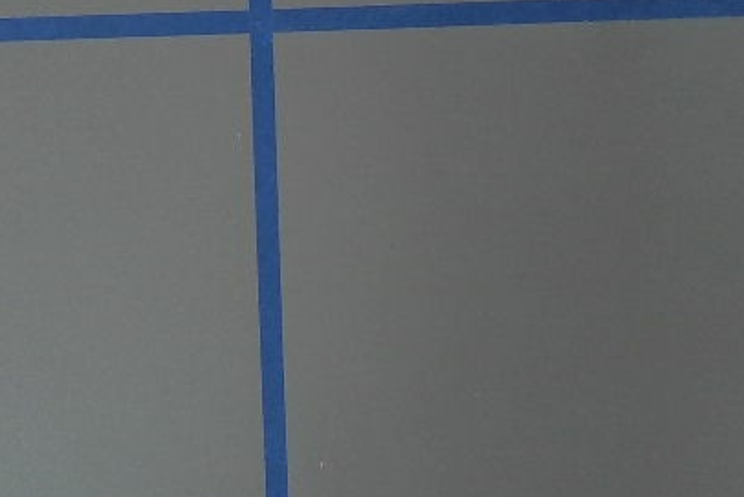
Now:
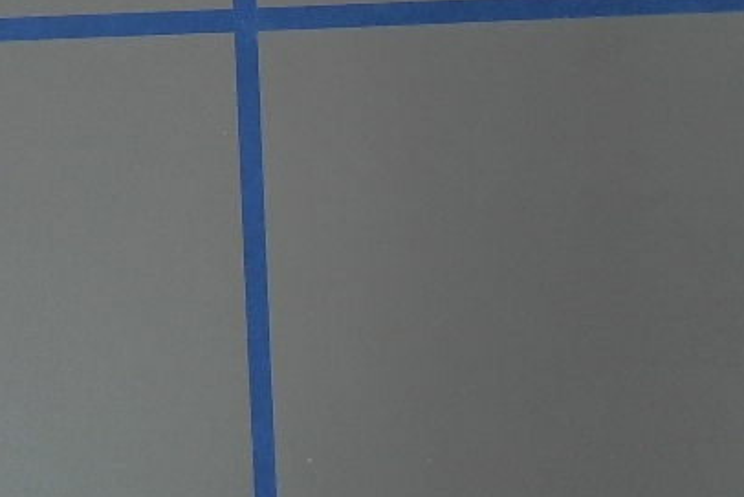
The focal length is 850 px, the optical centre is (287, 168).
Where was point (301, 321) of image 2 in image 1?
[314, 325]
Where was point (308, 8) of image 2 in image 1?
[324, 9]
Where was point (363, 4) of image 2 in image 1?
[380, 6]
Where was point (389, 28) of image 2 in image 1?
[406, 30]
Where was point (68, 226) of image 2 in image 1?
[81, 227]
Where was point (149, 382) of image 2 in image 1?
[161, 384]
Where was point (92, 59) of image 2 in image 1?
[106, 60]
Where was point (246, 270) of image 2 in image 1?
[259, 273]
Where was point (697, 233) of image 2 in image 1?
[715, 240]
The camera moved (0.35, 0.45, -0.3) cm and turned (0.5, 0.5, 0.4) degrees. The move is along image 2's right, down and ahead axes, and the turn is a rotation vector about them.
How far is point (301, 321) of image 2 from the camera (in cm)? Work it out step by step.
Same point in image 1: (314, 325)
Lens distortion: small
With the camera's turn undone = (314, 325) rotated by (-0.5, -0.5, -0.4) degrees = (308, 332)
Parallax in y = 332 - 321 = 11 px
Pixels from centre = 332 - 168 = 164 px
Depth = (focal length * move down - pixels from centre * move ahead) / parallax = (850 * 0.45 - 164 * (-0.3)) / 11 = (382.5 - (-49.2)) / 11 = 431.7 / 11 = 39.2 cm
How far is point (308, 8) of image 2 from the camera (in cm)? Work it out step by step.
Same point in image 1: (324, 9)
Lens distortion: small
With the camera's turn undone = (324, 9) rotated by (-0.5, -0.5, -0.4) degrees = (315, 16)
Parallax in y = 16 - 8 = 8 px, too small to triangulate
Depth ~ 37.2 cm
